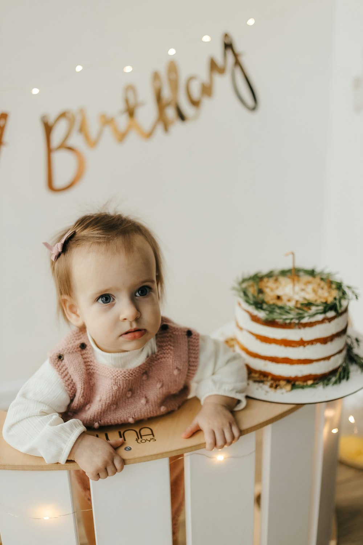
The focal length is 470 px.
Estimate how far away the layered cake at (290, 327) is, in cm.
99.8
